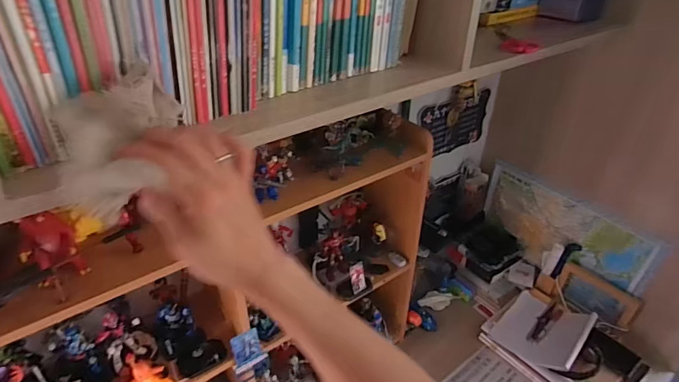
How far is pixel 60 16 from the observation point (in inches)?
11.75

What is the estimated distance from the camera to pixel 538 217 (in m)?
1.074

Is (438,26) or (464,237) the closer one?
(438,26)

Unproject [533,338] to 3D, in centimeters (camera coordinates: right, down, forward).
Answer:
(44.2, 33.7, 95.5)

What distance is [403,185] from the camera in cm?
77.9

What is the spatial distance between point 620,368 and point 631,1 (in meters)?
0.755

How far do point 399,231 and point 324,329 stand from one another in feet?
1.694

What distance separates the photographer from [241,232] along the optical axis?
13.06 inches

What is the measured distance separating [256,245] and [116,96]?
157 millimetres

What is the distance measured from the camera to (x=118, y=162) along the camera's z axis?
313mm

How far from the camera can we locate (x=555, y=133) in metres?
0.977

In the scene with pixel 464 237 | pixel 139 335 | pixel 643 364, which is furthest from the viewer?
pixel 464 237

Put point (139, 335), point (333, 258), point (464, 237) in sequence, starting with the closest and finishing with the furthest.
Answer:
point (139, 335) < point (333, 258) < point (464, 237)

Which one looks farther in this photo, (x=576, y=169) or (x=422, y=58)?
(x=576, y=169)

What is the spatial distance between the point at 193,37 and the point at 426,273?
0.912 meters

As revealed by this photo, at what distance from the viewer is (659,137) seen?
0.843m

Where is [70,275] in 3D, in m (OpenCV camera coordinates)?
(-0.309, 0.097, 0.482)

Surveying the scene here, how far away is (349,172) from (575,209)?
63.8 centimetres

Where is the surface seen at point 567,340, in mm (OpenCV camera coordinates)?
(497, 326, 916)

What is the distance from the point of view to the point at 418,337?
102.0cm

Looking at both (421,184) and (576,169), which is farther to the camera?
(576,169)

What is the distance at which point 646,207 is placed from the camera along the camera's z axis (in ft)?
3.504

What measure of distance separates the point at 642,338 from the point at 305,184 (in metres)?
0.957
